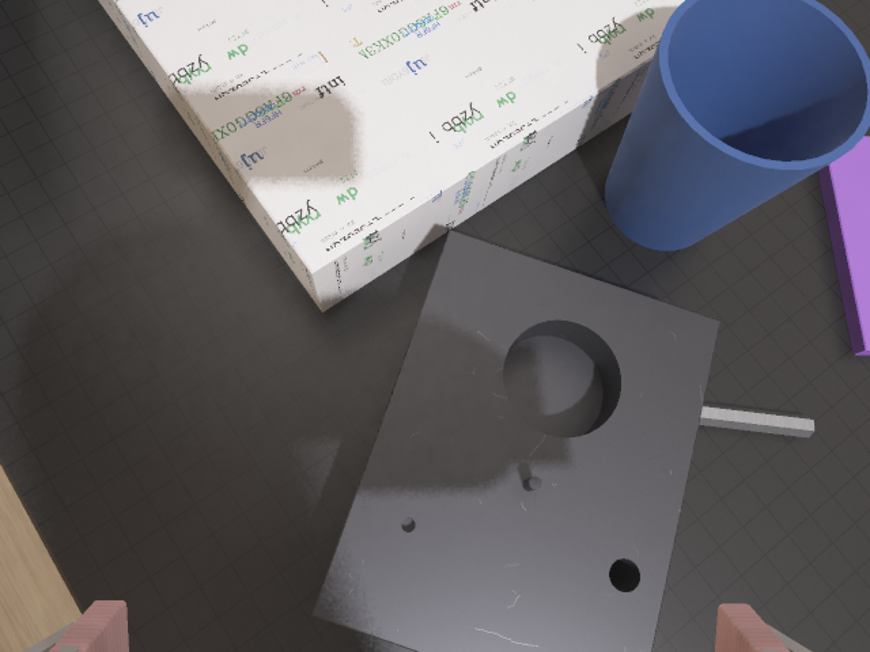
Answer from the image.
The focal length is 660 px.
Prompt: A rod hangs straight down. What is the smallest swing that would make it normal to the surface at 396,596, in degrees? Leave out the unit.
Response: 0

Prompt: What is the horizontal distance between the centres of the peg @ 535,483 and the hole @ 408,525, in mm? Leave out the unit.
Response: 42

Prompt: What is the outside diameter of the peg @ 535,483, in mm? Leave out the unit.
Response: 4

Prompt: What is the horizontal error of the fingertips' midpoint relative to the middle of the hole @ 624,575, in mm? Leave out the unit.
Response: 70

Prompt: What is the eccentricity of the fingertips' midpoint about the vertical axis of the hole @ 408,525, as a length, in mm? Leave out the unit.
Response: 20

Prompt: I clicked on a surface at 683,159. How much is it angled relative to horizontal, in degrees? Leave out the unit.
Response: 83

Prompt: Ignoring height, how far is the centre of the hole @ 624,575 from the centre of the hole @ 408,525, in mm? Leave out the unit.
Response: 72

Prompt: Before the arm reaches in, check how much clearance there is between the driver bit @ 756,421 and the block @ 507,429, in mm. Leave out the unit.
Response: 6

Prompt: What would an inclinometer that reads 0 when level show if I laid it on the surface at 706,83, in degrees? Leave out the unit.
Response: 83

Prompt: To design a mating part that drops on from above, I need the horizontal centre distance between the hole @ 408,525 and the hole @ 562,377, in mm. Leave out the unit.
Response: 73

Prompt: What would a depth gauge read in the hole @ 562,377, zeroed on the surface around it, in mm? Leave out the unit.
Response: 21

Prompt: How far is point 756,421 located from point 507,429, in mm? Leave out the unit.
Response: 114

